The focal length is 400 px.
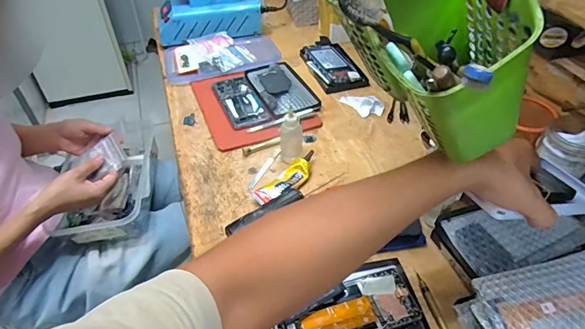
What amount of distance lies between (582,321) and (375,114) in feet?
1.542

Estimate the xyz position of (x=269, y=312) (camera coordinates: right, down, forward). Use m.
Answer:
(-0.018, 0.116, 0.317)

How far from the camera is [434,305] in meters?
0.492

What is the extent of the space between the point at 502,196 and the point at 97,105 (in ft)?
6.151

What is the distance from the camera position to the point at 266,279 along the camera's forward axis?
311mm

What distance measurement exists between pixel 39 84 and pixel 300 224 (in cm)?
168.5

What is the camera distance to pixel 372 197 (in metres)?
0.340

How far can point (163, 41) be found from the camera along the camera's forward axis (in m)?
0.920

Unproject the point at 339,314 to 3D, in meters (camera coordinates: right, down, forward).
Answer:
(0.056, 0.178, 0.475)

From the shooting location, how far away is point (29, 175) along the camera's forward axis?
2.341ft

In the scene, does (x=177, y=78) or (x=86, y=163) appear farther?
(x=177, y=78)

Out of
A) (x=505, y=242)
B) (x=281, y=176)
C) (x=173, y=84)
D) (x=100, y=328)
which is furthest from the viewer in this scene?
(x=173, y=84)

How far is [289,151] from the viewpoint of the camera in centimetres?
67.2

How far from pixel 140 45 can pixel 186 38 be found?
1436 mm

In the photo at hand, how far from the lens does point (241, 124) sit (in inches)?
28.99

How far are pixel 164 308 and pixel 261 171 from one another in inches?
16.52

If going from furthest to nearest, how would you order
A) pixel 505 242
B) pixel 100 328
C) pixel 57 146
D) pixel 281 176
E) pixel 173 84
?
pixel 173 84
pixel 57 146
pixel 281 176
pixel 505 242
pixel 100 328

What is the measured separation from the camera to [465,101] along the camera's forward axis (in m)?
0.251

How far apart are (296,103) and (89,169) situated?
1.229 ft

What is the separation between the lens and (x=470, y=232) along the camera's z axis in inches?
19.92

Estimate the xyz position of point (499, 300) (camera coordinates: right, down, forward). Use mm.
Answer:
(207, 136, 400)

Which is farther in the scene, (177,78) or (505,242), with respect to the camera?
(177,78)

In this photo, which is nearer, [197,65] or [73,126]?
[73,126]
